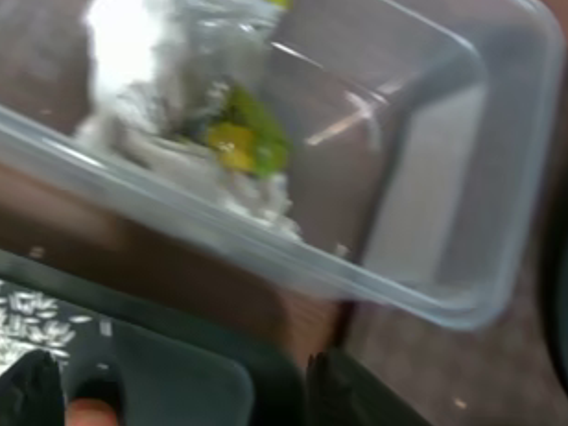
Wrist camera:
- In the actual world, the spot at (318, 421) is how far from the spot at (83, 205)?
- 0.19 m
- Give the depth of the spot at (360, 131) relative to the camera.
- Looks like 0.32 m.
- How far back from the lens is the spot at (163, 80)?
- It's roughly 0.23 m from the lens.
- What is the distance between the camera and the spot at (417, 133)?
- Maybe 0.30 m.
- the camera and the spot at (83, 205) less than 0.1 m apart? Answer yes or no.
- No
